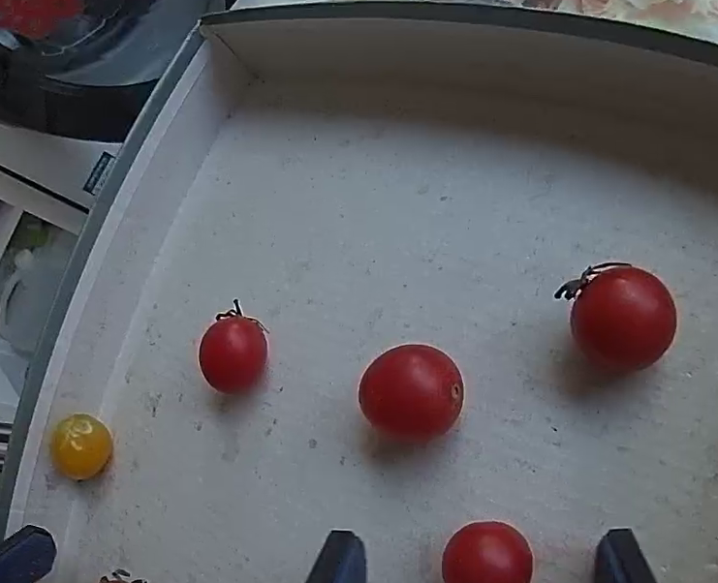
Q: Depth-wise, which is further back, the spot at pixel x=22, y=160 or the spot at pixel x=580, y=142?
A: the spot at pixel x=22, y=160
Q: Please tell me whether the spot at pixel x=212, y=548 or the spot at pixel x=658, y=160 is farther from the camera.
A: the spot at pixel x=212, y=548
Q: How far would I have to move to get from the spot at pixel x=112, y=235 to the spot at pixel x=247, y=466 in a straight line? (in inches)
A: 3.6 in
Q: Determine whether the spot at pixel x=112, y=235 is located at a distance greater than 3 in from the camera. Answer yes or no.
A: yes
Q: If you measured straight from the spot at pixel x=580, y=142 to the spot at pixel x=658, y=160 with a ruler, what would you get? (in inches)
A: 0.8 in
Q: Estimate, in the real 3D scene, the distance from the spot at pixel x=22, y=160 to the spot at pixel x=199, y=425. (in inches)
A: 30.4 in
